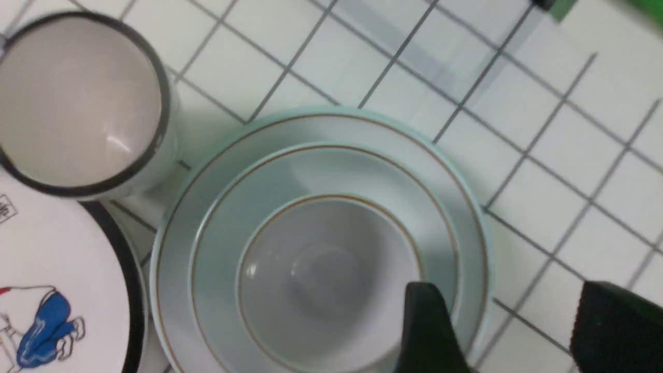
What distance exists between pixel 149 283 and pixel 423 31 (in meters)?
0.21

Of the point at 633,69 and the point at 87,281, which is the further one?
the point at 633,69

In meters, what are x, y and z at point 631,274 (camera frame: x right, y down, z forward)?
(0.168, 0.046, 0.273)

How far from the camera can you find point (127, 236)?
0.25 meters

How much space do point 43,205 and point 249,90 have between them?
12.7cm

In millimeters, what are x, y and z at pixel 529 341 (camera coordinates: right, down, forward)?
(107, 83, 268)

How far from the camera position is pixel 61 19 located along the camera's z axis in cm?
19.2

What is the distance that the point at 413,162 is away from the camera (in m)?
0.26

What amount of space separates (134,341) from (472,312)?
6.86 inches

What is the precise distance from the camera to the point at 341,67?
0.27 m

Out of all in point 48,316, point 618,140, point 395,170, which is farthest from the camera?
point 618,140

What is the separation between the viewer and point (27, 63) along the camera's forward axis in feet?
0.66

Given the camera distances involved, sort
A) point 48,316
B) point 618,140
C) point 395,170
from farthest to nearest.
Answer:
point 618,140
point 48,316
point 395,170

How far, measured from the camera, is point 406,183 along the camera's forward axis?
0.22 meters

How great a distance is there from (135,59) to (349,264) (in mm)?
145

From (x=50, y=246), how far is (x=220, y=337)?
113 mm

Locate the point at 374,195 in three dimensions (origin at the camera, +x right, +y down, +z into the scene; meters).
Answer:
(0.017, 0.000, 0.234)

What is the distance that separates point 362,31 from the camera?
276 mm

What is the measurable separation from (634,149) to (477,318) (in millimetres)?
140

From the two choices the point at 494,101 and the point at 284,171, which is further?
the point at 494,101

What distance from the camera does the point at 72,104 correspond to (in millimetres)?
233

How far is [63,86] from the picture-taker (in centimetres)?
22.2
